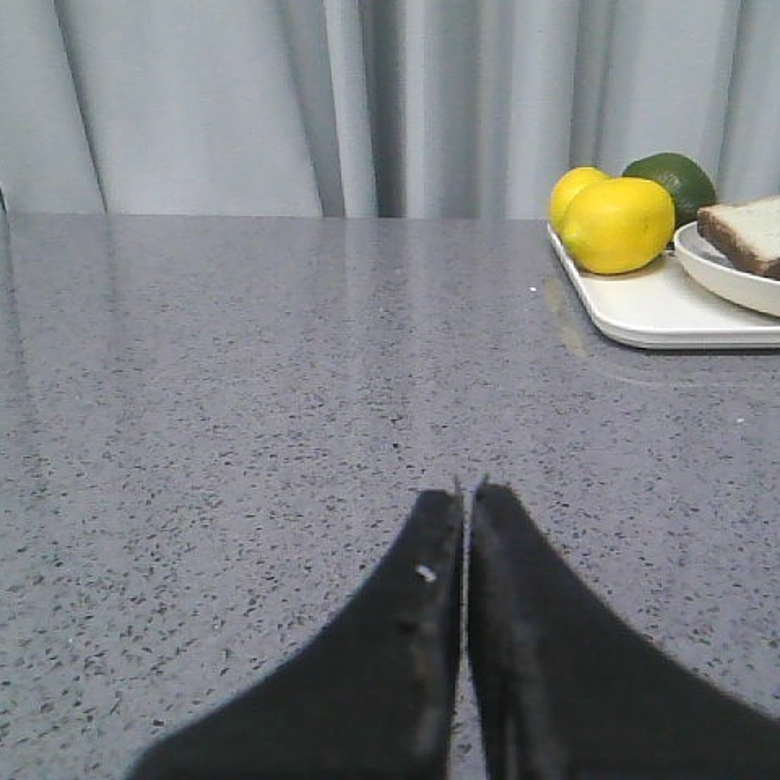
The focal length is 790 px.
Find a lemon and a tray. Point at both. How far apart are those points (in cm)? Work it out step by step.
Lemon: at (619, 220), depth ≈ 50.8 cm
Tray: at (657, 307), depth ≈ 47.7 cm
Difference in the image plane ≈ 6.0 cm
Depth difference = 50.8 - 47.7 = 3.1 cm
Total distance = √(difference in the image plane² + depth difference²) = √(6.0² + 3.1²) = 6.8 cm
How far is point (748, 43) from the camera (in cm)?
66.6
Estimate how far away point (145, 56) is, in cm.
65.8
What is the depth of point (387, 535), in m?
0.266
